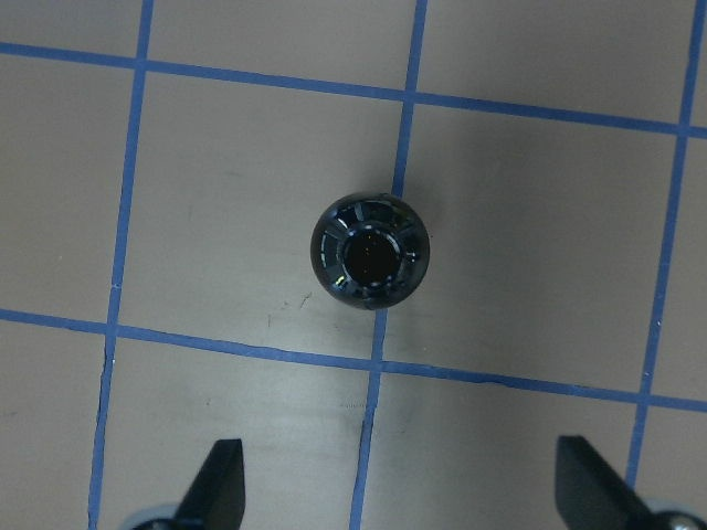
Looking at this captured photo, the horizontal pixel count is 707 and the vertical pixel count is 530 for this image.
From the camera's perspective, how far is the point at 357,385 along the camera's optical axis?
463mm

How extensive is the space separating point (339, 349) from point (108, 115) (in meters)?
0.295

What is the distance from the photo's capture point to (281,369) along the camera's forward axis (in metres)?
0.464

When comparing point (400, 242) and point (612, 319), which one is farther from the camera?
point (612, 319)

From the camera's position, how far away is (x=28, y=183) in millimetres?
461

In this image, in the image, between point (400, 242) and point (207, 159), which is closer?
point (400, 242)

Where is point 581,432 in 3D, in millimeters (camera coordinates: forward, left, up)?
(461, -202, -152)

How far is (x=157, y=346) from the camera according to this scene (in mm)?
466

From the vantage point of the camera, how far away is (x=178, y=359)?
0.466 metres

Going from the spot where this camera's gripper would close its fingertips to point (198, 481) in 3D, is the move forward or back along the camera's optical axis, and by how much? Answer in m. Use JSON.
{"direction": "back", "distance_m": 0.039}

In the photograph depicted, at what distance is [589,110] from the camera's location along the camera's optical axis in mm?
448

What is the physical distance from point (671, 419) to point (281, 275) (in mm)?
374

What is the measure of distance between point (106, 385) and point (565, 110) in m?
0.481

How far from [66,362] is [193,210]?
184 millimetres

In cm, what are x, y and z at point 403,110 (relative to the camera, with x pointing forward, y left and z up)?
(45.1, -4.0, 13.5)

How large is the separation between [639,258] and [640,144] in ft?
0.332

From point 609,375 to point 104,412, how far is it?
46.1cm

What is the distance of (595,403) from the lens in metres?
0.459

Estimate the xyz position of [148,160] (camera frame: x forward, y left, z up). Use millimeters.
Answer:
(458, 188, 93)

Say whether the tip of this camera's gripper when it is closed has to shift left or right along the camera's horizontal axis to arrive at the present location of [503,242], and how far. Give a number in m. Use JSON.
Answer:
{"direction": "right", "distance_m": 0.117}

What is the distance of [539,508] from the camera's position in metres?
0.465

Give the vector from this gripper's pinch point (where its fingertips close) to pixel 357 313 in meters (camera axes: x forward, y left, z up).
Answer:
(0.300, 0.013, 0.014)

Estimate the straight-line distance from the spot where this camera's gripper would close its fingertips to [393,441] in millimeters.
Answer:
322

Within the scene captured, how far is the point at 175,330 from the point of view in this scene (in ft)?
1.525
